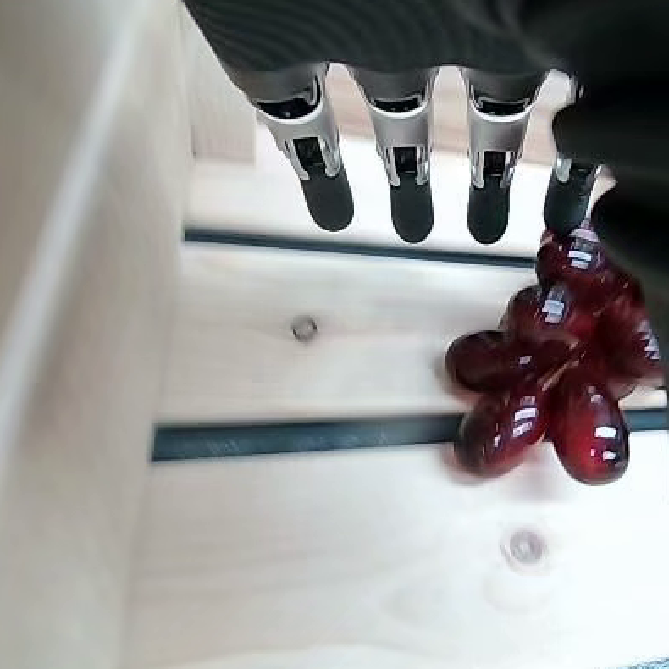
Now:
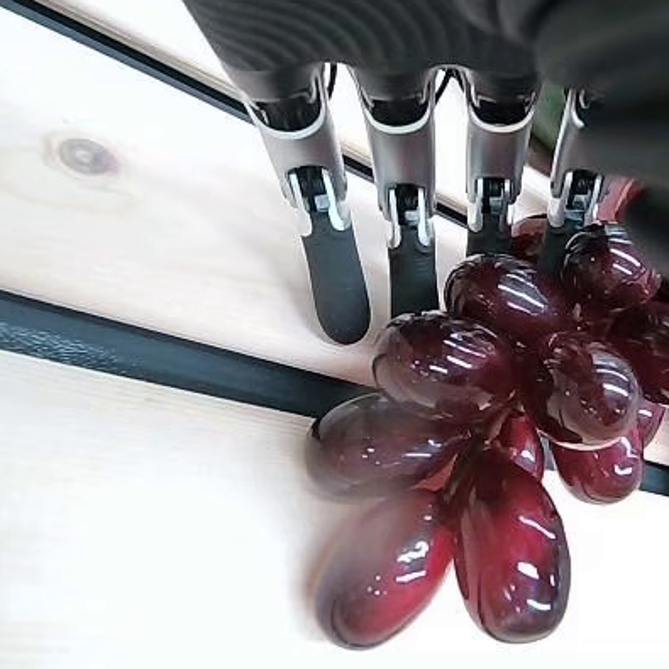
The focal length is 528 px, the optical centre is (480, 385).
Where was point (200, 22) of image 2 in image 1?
on the gripper
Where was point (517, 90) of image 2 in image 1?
on the gripper
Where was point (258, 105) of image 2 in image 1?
on the gripper
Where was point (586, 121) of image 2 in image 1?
on the gripper
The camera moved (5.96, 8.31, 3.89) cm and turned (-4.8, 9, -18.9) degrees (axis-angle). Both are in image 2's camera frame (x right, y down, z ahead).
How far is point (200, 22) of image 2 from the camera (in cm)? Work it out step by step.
Match in image 1: it moves with the camera, so can't triangulate
Depth: about 6.8 cm
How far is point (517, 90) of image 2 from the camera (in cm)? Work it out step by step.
Match in image 1: it moves with the camera, so can't triangulate
Depth: about 12.0 cm
